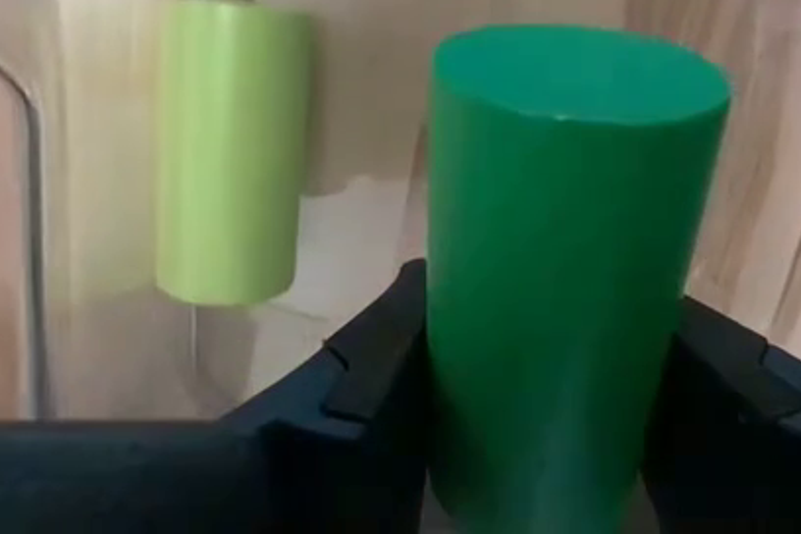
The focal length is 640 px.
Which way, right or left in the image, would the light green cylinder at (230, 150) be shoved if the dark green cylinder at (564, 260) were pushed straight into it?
left
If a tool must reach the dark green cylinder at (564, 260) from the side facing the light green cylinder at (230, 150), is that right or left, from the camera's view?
left
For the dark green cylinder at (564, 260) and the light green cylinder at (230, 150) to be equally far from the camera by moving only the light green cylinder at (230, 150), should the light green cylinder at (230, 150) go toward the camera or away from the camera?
toward the camera
